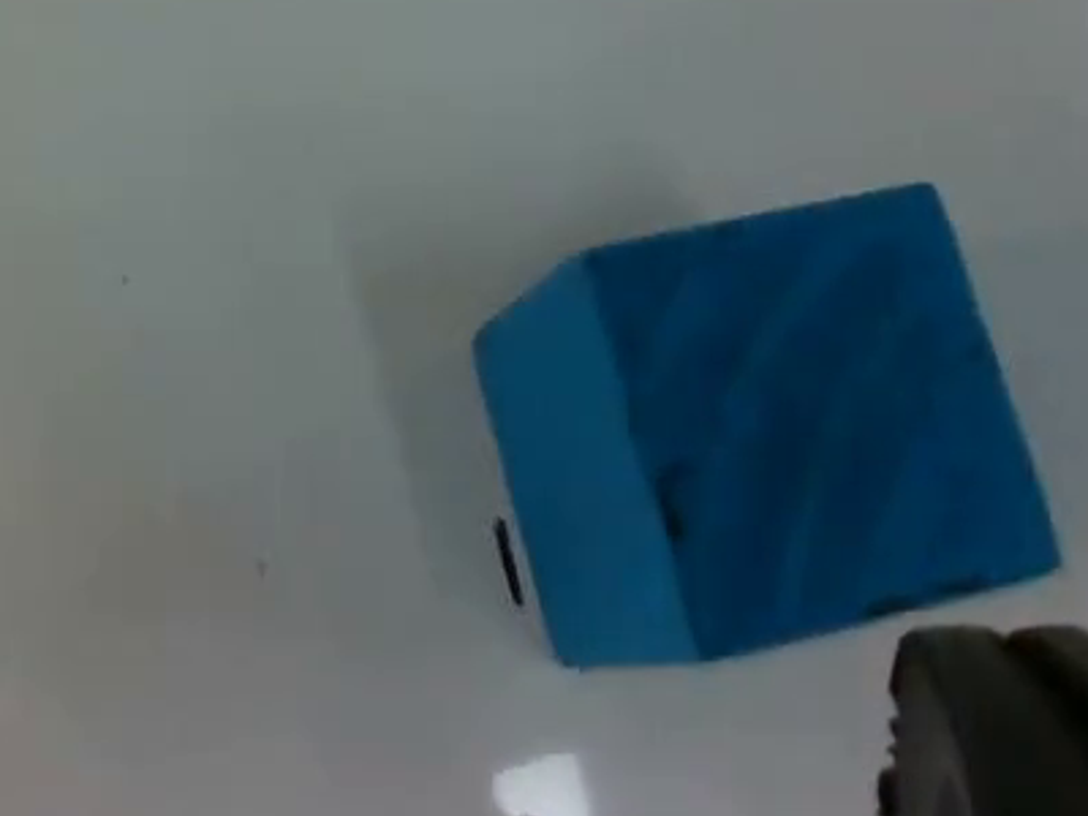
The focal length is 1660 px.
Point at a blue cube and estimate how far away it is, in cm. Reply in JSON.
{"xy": [754, 420], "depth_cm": 19.8}
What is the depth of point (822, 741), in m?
0.246
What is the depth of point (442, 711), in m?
0.236
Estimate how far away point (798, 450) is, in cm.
19.8
